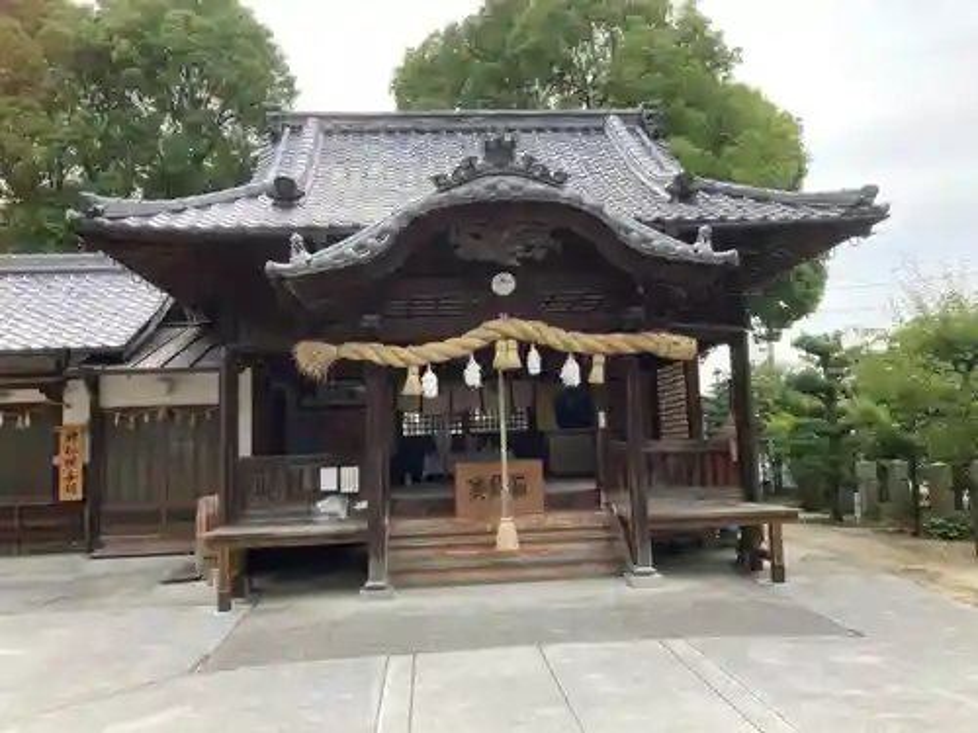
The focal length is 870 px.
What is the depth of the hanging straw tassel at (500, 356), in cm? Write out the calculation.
Opposite edges: (501, 339), (499, 370)
Real size ≈ 29.7 cm
Apparent size = √((501 - 499)² + (370 - 339)²) = 31 px
Depth = focal length × real size / apparent size = 870 × 29.7 / 31 = 833.5 cm
